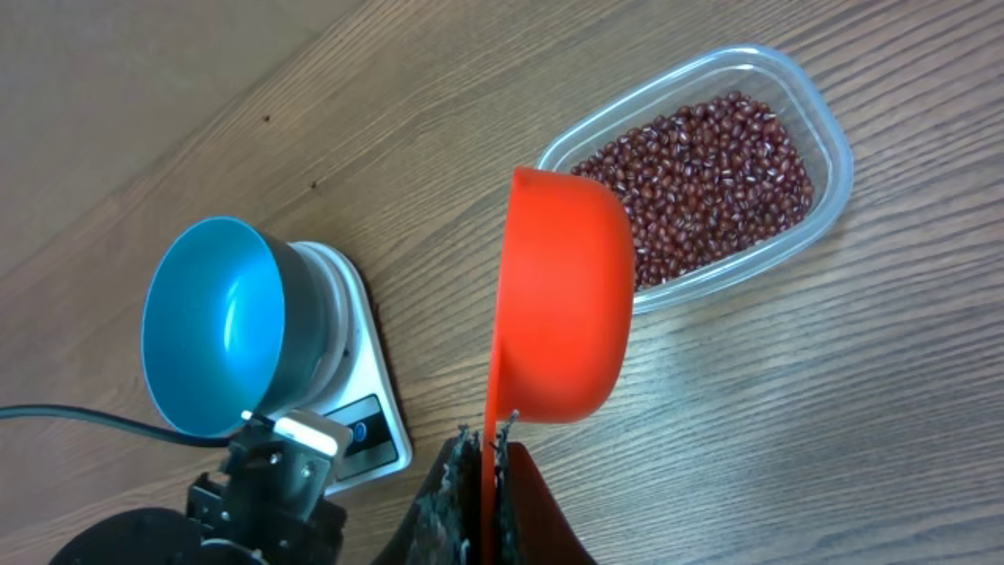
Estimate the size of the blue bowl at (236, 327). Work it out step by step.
Physical size ≈ 16.5 cm
Edge pixels: (190, 434), (269, 236)
Size in the image = √((269 − 190)² + (434 − 236)²) = 213 px
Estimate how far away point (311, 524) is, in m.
0.315
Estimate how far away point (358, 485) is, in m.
0.428
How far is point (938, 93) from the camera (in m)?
0.288
